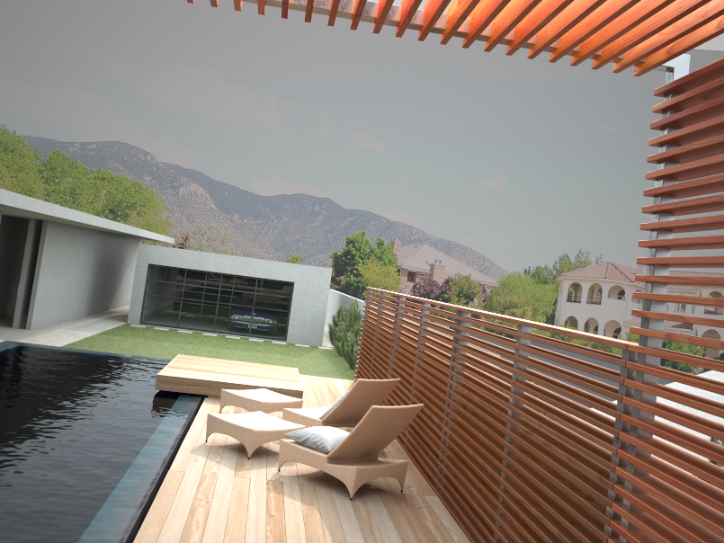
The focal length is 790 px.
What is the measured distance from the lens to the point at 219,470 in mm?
7359

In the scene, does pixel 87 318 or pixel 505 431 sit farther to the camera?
pixel 87 318

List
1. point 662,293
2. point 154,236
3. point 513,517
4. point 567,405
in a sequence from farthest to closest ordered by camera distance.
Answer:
1. point 154,236
2. point 513,517
3. point 567,405
4. point 662,293

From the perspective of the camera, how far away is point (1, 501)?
5.81 metres

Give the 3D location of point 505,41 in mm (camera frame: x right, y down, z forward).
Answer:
(697, -1113, 3778)

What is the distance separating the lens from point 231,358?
21243 millimetres

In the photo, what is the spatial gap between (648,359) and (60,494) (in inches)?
176

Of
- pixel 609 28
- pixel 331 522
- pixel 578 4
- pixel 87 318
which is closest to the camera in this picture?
pixel 578 4

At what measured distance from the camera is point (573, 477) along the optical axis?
4.43 m

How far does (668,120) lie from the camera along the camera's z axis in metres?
3.77

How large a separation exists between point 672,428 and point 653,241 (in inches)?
34.1

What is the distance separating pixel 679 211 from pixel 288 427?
5427 millimetres

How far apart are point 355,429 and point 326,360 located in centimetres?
1709

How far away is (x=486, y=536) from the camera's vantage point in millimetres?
5862

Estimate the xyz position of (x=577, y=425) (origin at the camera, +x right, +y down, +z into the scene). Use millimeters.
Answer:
(1216, 865, 4538)

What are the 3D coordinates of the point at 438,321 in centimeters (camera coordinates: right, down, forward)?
(79, 51, 830)

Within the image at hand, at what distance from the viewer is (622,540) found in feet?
12.7

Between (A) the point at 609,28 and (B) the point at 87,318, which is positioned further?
(B) the point at 87,318

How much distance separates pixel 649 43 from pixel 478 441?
381 centimetres

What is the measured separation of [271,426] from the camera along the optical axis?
8268 mm

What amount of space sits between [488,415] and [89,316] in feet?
81.1

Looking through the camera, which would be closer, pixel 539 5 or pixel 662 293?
pixel 539 5

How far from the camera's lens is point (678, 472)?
3553mm
